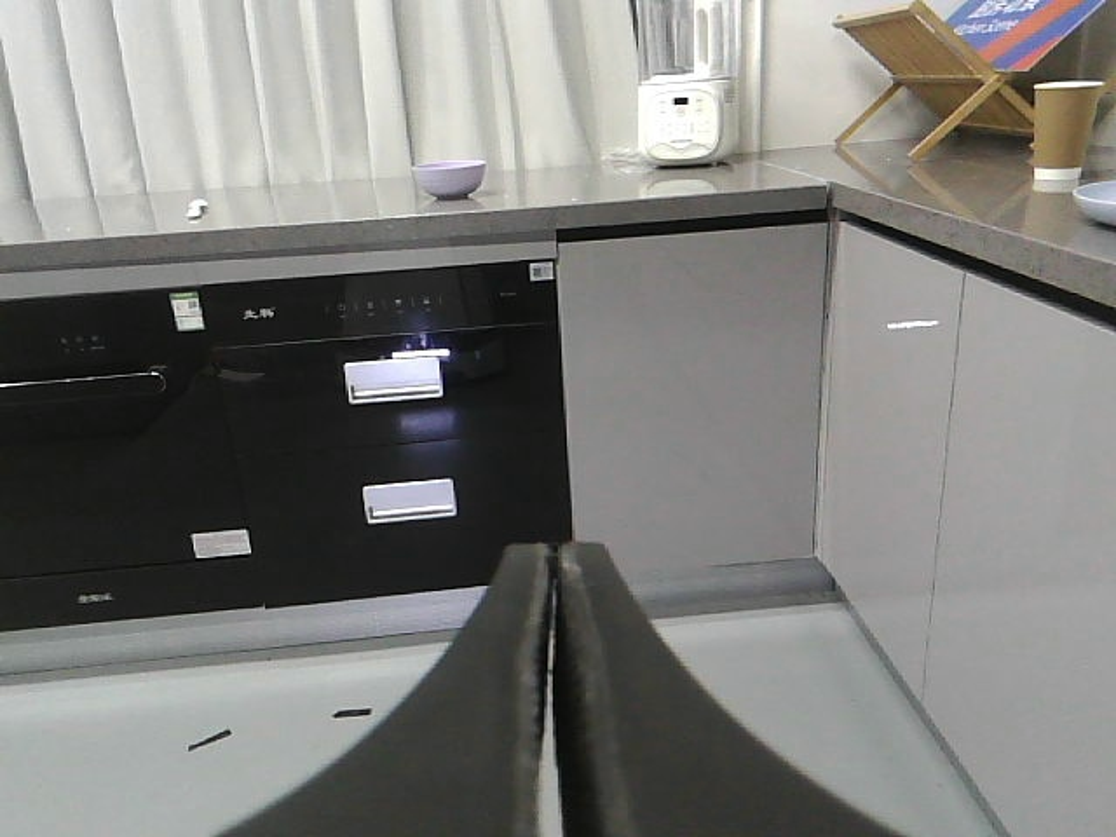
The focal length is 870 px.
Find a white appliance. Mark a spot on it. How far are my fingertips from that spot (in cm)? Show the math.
Where the fingertips would meet: at (555, 608), depth ≈ 12.0 cm
White appliance: at (687, 35), depth ≈ 175.3 cm
Ahead = object depth - fingertip depth = 175.3 - 12.0 = 163.3 cm
Right of the fingertips ≈ 26.7 cm
Down from the fingertips ≈ -74.9 cm
Total distance = sqrt(ahead^2 + right^2 + down^2) = sqrt(163.3^2 + 26.7^2 + (-74.9)^2) = 181.6 cm
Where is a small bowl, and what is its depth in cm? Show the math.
Location: (447, 178)
Opposite edges: (415, 179), (482, 179)
Apparent size = 482 - 415 = 67 px
Physical size ≈ 11.5 cm
Depth = focal length * physical size / apparent size = 870 * 11.5 / 67 = 149.3 cm
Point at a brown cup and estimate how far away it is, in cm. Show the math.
Location: (1064, 103)
Opposite edges: (1066, 177), (1069, 80)
Apparent size = sqrt((1069 - 1066)^2 + (177 - 80)^2) = 97 px
Physical size ≈ 13.4 cm
Depth = focal length * physical size / apparent size = 870 * 13.4 / 97 = 120.2 cm
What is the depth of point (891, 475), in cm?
128.8
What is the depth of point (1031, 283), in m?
0.93
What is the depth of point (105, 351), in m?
1.44
